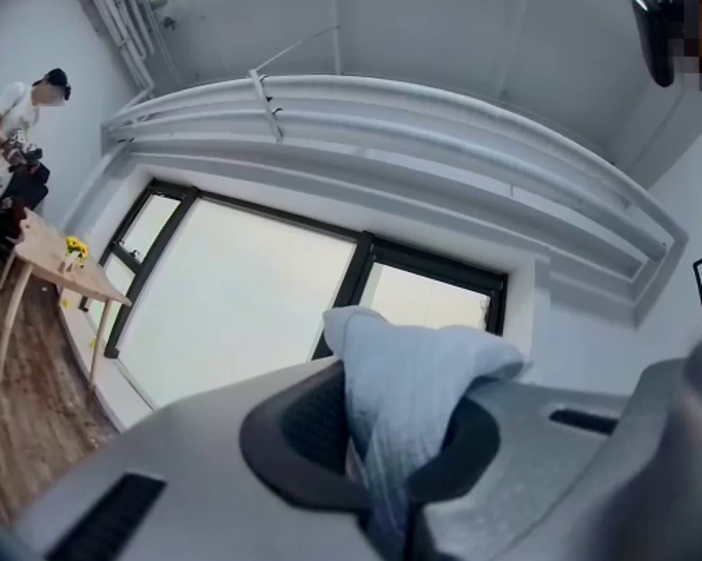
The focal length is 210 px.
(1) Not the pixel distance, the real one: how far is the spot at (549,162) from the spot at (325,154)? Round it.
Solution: I'd say 46 inches.
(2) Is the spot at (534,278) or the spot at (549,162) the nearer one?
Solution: Looks like the spot at (549,162).
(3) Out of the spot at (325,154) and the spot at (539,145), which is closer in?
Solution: The spot at (539,145), it seems.
